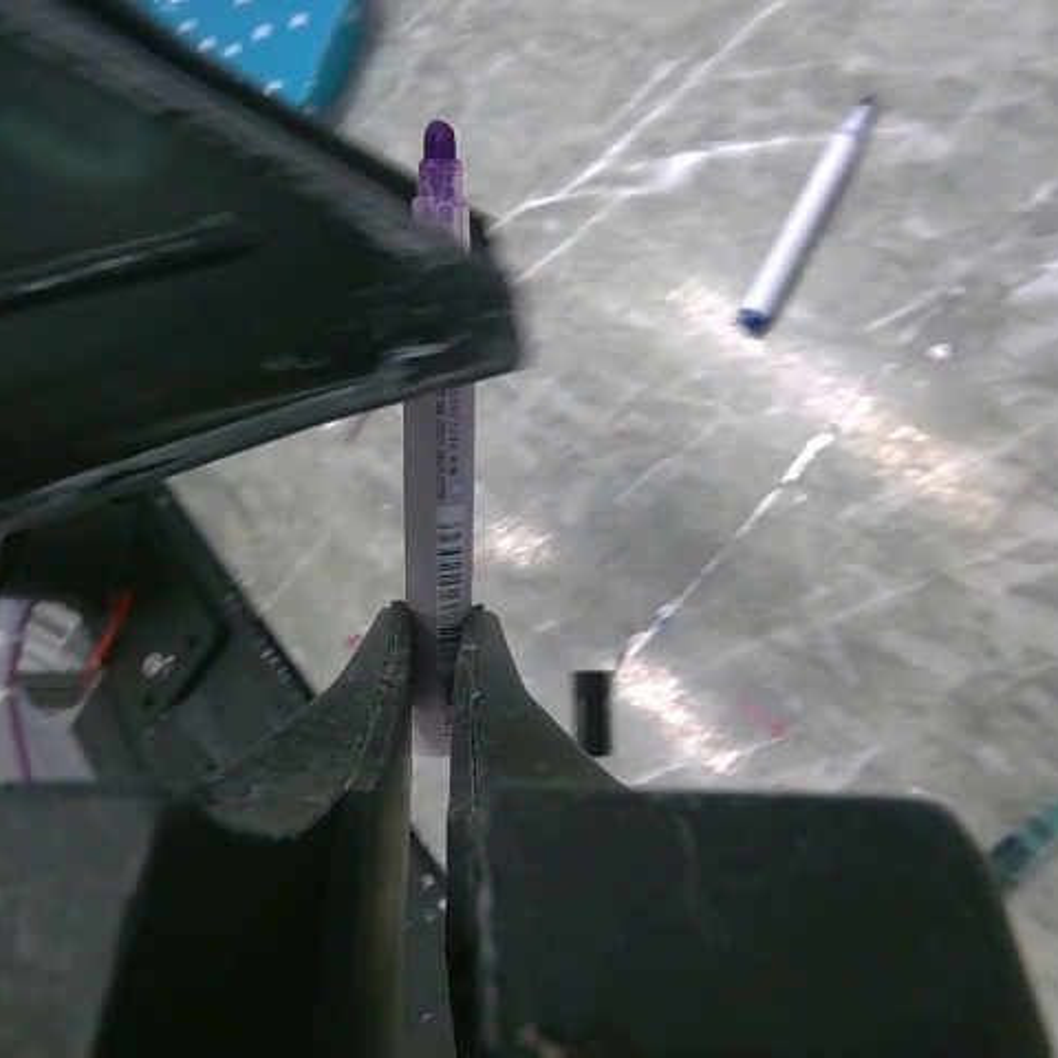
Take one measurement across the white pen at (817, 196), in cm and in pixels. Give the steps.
Actual size: about 8.9 cm
Edges: (748, 331), (871, 94)
Apparent size = sqrt((871 - 748)^2 + (331 - 94)^2) = 267 px
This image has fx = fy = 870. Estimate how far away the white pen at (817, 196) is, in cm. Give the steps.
Depth = focal length * actual size / apparent size = 870 * 8.9 / 267 = 29.0 cm
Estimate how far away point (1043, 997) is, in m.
0.233
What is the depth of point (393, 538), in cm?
37.3
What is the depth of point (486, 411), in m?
0.359
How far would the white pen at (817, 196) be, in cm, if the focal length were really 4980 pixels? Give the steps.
Depth = focal length * actual size / apparent size = 4980 * 8.9 / 267 = 166.0 cm
